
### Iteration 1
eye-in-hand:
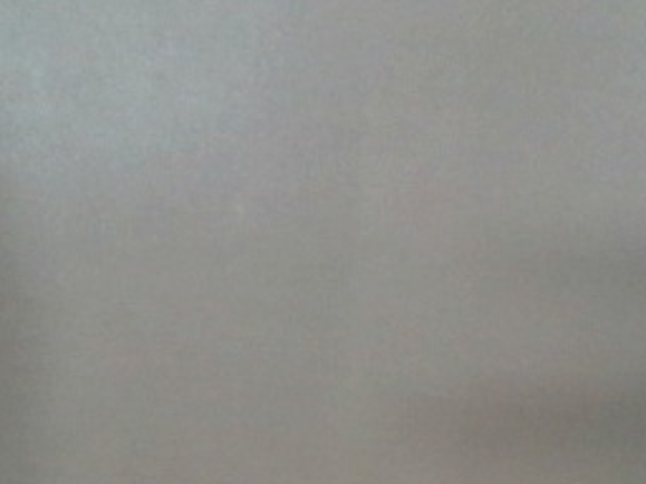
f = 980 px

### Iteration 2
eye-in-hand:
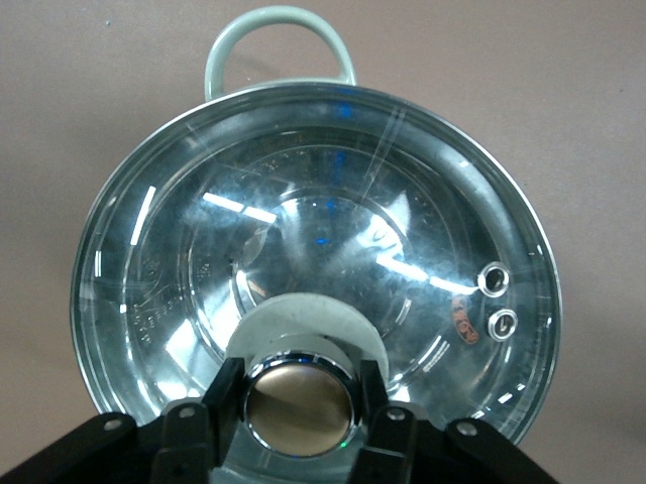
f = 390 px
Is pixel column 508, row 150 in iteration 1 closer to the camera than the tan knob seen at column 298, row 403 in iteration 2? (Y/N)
N

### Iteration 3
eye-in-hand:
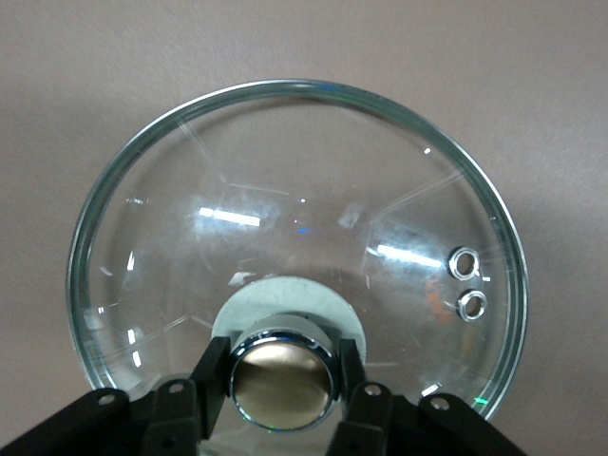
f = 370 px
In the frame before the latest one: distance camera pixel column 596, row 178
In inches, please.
~11.8 in
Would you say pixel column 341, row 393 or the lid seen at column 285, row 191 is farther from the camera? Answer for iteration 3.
the lid seen at column 285, row 191

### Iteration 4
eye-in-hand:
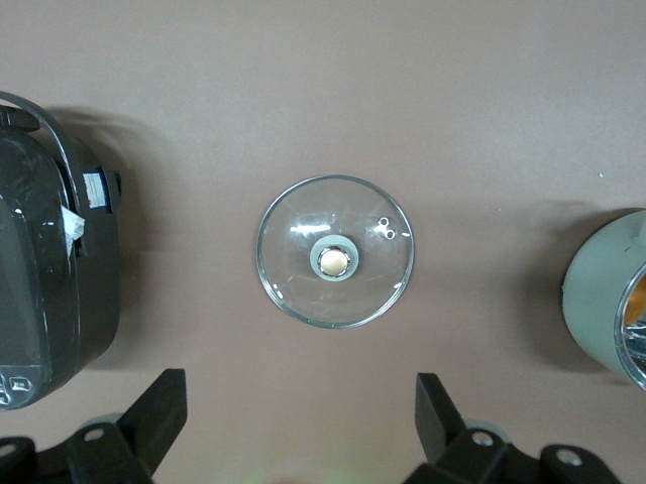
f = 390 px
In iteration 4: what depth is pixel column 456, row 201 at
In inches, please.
~23.0 in
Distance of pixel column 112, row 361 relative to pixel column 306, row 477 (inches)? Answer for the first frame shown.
~5.6 in
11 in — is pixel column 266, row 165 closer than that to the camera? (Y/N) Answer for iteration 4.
N
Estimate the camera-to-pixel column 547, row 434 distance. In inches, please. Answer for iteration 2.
~13.8 in
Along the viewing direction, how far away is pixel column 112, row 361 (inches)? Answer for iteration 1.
~24.1 in
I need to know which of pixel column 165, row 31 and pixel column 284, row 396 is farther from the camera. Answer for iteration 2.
pixel column 165, row 31
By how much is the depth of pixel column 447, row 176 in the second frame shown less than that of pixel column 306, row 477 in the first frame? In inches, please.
17.0 in
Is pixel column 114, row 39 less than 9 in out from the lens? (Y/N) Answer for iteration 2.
N
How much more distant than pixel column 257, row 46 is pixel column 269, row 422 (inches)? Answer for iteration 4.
~4.6 in
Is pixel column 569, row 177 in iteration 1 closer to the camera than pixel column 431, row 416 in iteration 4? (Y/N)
N
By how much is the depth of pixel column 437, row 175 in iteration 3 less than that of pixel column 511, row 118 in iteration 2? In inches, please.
3.9 in
